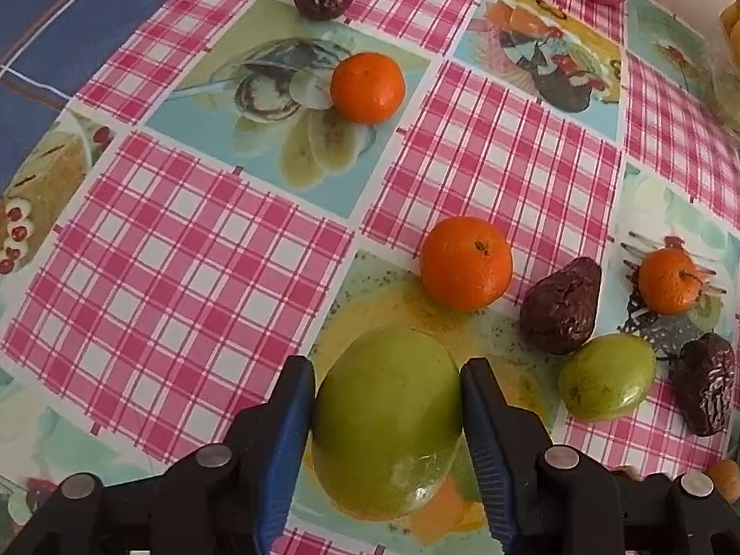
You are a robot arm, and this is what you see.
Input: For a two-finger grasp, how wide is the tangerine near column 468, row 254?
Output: 1.4 inches
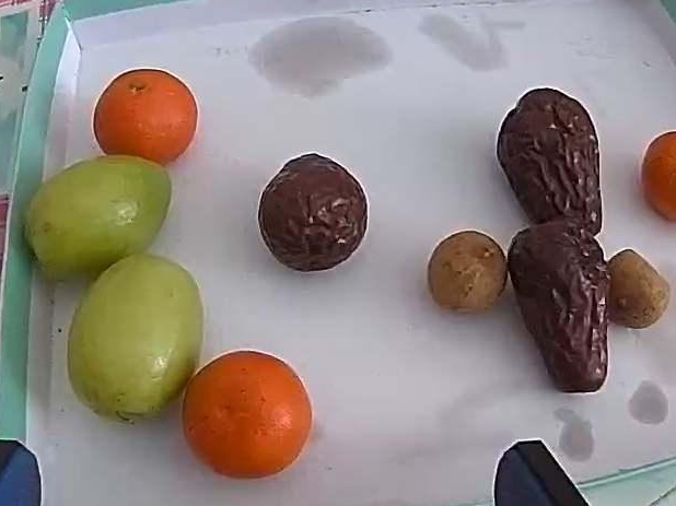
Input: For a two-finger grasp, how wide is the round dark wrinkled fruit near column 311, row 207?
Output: 1.3 inches
